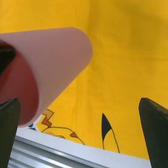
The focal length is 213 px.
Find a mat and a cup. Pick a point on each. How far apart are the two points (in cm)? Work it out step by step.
Mat: pixel (154, 32), depth ~ 36.2 cm
Cup: pixel (41, 67), depth ~ 17.2 cm
Gap in the image plane ~ 16.8 cm
Depth gap = 36.2 - 17.2 = 19.0 cm
Distance = sqrt(gap in the image plane**2 + depth gap**2) = sqrt(16.8**2 + 19.0**2) = 25.4 cm
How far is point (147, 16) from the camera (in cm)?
36.3
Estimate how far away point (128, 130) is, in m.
0.408
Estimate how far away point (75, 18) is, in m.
0.423
